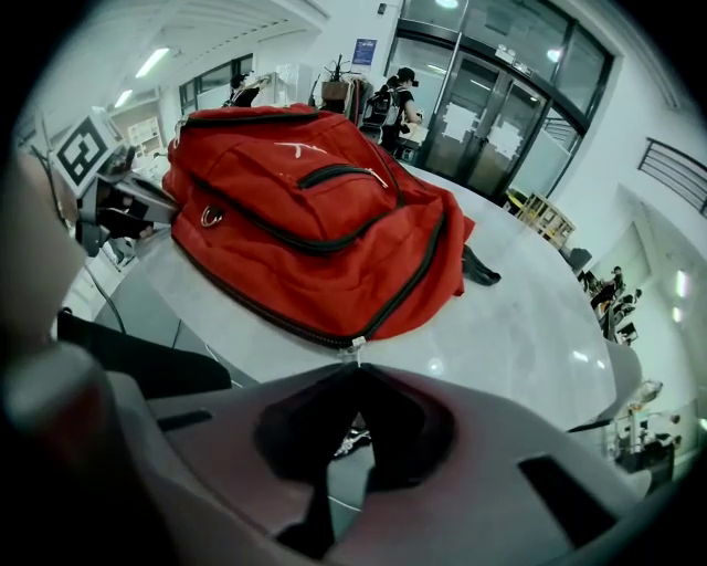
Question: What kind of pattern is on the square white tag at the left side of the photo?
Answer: It has a black-and-white square marker pattern, like a fiducial tag.

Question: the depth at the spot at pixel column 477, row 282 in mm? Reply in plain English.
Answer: The depth is 192 mm.

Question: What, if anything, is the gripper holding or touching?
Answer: The gripper's jaws appear to be at a zipper pull on the near edge of the red bag.

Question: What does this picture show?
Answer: A wide-angle view from a gripper shows a red backpack lying on a round white table in a bright indoor space, with people and glass doors in the background.

